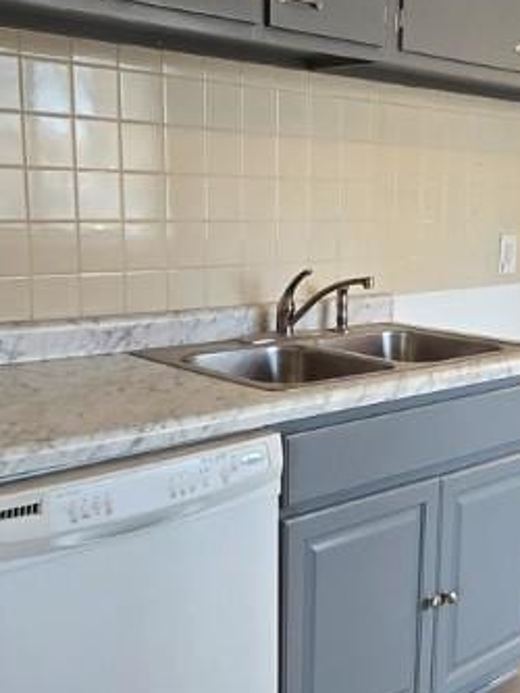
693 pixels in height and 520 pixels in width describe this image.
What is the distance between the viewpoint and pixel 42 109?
1937 millimetres

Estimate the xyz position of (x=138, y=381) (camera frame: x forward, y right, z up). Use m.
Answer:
(1.78, -0.23, -0.07)

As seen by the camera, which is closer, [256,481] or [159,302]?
[256,481]

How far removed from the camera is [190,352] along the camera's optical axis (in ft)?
6.83

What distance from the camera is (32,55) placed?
6.27 feet

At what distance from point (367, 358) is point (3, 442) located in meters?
0.96

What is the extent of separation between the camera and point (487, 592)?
7.07 feet

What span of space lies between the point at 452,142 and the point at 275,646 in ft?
5.61

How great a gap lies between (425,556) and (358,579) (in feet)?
0.69

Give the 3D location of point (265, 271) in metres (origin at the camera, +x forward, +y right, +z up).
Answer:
(2.36, 0.02, 0.20)

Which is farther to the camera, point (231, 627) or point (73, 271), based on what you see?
point (73, 271)

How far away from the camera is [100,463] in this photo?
143 cm

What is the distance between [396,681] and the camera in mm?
1972

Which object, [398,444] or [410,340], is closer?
[398,444]

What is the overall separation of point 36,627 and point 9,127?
1038 mm

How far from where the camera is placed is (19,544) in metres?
1.32

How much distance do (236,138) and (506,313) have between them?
125 cm

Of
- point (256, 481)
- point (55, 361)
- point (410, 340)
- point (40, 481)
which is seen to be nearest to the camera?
point (40, 481)

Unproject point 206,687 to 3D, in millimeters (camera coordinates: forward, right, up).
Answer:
(1586, -92, -617)

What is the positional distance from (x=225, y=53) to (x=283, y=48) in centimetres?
18

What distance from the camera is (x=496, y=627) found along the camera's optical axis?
7.23 ft

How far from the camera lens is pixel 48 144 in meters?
1.96

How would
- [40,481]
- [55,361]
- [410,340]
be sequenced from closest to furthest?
1. [40,481]
2. [55,361]
3. [410,340]
